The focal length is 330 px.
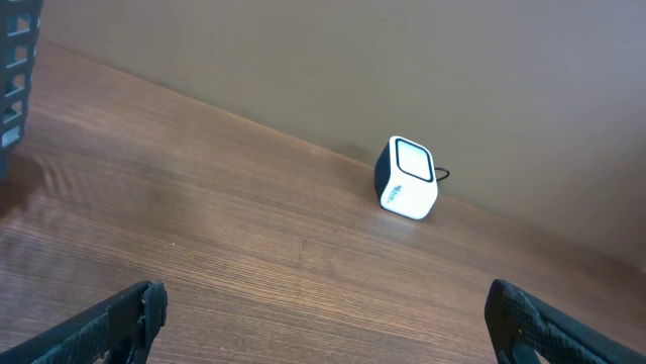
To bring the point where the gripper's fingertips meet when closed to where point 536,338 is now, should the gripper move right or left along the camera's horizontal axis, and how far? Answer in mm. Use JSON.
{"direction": "right", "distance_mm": 49}

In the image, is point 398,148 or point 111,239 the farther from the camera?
point 398,148

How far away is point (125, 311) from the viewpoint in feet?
0.26

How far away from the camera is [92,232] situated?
282mm

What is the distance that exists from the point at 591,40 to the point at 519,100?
5.66 inches

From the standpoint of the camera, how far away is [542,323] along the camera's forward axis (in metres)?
0.07

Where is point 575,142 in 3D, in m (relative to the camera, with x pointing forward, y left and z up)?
(0.673, -0.524, 0.085)

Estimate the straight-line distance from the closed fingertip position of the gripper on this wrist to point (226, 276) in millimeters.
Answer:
233

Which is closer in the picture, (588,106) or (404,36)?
(404,36)

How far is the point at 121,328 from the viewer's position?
7.8 centimetres

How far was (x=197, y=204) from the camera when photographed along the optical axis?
0.37 metres

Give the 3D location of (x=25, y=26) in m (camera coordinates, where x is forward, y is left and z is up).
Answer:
(0.249, 0.228, 0.120)

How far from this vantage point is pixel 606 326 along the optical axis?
1.733 ft

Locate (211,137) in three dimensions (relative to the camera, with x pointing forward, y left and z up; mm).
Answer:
(501, 172, 71)

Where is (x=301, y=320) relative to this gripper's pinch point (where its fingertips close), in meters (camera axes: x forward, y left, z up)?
(0.203, 0.019, -0.091)

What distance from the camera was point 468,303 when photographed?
0.42 meters

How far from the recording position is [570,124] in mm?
652

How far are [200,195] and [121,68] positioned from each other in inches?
14.06

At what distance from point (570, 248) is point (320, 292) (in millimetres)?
727

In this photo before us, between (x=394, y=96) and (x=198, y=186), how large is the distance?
1.295 feet

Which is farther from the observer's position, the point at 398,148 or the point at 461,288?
the point at 398,148

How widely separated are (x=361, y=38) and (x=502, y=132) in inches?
13.51

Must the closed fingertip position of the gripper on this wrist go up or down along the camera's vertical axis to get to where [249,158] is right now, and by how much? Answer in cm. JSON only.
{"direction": "up", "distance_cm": 7.1}

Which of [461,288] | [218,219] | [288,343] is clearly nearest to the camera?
[288,343]

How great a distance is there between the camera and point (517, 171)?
0.71 meters

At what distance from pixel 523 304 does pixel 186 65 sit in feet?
2.04

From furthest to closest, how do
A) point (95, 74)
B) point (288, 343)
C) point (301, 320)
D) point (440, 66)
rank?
1. point (440, 66)
2. point (95, 74)
3. point (301, 320)
4. point (288, 343)
